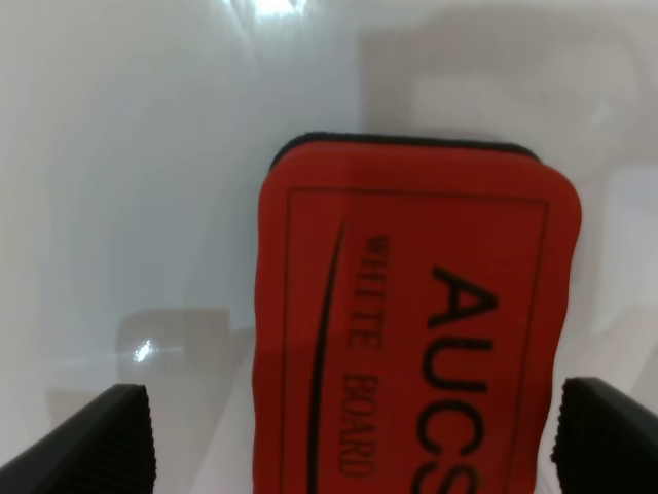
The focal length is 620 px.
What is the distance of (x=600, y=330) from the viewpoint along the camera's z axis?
0.429 ft

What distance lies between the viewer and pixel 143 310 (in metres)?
0.13

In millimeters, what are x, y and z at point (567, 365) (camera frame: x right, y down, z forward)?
(50, 26, 133)

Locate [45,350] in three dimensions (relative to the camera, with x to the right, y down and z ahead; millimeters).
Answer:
(-59, 23, 133)

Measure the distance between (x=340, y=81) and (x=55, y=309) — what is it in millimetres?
74

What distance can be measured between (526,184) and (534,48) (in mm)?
28

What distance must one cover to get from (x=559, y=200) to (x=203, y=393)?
8.2 centimetres

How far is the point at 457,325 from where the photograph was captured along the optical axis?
10.9 cm

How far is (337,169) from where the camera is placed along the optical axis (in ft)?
0.34

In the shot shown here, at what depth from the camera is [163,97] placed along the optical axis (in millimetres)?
117

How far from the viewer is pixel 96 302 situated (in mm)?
130

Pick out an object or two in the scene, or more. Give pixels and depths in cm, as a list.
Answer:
- eraser [411,310]: 10.9 cm

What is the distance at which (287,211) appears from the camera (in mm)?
106

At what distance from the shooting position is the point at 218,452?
5.43 inches

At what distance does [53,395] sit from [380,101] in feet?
0.30
